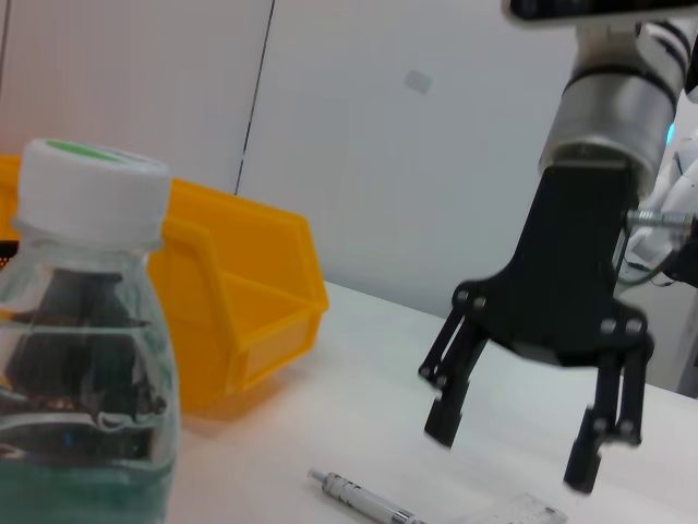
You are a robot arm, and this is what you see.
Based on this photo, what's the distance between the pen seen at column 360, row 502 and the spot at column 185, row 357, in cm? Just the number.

13.4

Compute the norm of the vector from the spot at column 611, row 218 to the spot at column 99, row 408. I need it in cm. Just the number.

27.8

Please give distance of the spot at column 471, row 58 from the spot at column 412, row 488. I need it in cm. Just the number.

54.3

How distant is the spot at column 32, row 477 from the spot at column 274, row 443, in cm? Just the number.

27.3

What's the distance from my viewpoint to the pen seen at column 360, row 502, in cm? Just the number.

35.8

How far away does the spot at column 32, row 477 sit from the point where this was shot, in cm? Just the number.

14.5

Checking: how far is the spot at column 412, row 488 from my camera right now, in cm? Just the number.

39.6

